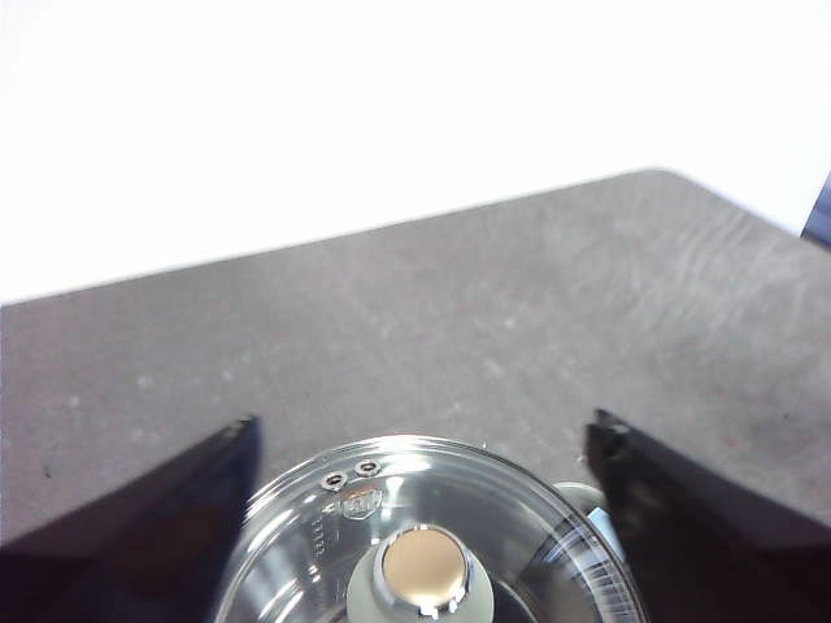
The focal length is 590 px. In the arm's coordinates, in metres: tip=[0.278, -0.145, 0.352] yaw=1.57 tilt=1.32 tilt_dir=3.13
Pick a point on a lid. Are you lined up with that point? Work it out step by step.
Lid: at (417, 552)
Going straight down, the gripper lands: below the picture
Offset right in the picture ≈ 0.005 m
Offset up in the picture ≈ 0.069 m
Picture right, in the arm's axes = (cos(yaw), sin(yaw)) = (cos(1.57), sin(1.57)) = (0.001, 1.000)
Picture up, in the arm's axes = (-sin(yaw), cos(yaw)) = (-1.000, 0.001)
Move = offset right * picture right + offset up * picture up = 0.005 * (0.001, 1.000) + 0.069 * (-1.000, 0.001) = (-0.069, 0.005) m
Goal = tip + move = (0.278, -0.145) + (-0.069, 0.005) = (0.209, -0.140) m
Distance to move = sqrt((-0.069)^2 + 0.005^2) = 0.069 m
Lined up (within 0.02 m)? 0.069 >= 0.02, so no
